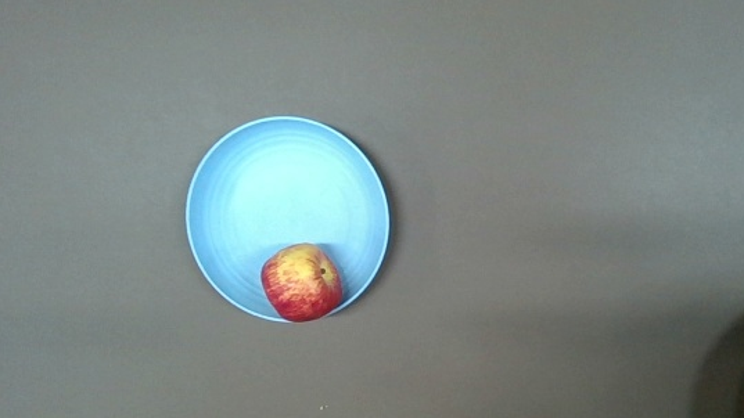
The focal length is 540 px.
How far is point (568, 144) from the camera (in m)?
0.527
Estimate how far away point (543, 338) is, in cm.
56.0
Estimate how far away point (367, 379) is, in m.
0.573
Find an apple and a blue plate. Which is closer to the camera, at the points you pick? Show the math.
Apple: pixel (301, 280), depth ~ 48.3 cm
Blue plate: pixel (279, 183), depth ~ 53.3 cm
Comparison: 48.3 < 53.3
Answer: apple
